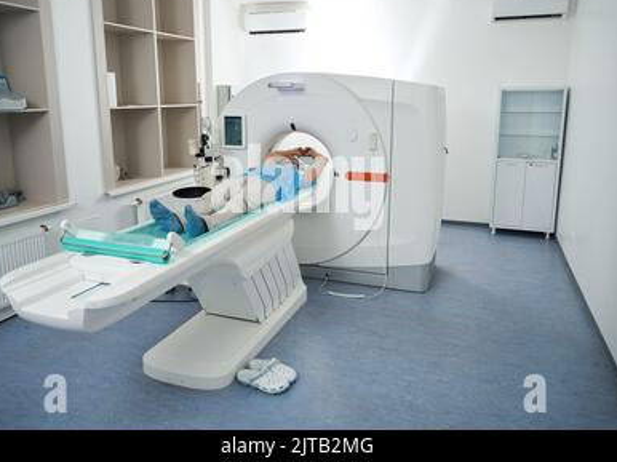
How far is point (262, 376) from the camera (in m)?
2.111
